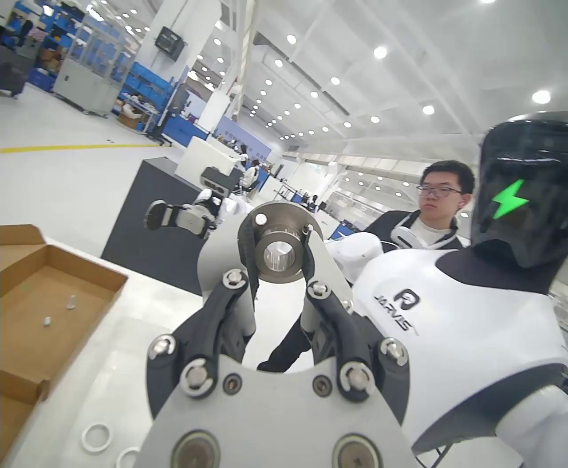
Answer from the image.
Prompt: From where this photo was taken, how far away is the spot at pixel (205, 344)?
Response: Depth: 6.7cm.

Prompt: Tell me which of the spot at pixel (282, 46) and the spot at pixel (65, 142) is more distant from the lens.
Response: The more distant is the spot at pixel (282, 46).

Prompt: In terms of depth, which comes first from the camera: the spot at pixel (212, 55) or the spot at pixel (65, 250)?
Response: The spot at pixel (65, 250) is closest.

Prompt: Could you check if the spot at pixel (326, 360) is closer to the camera than 10cm?
Response: yes

Prompt: depth from camera for the spot at pixel (84, 404)
Response: 35.2cm or so.

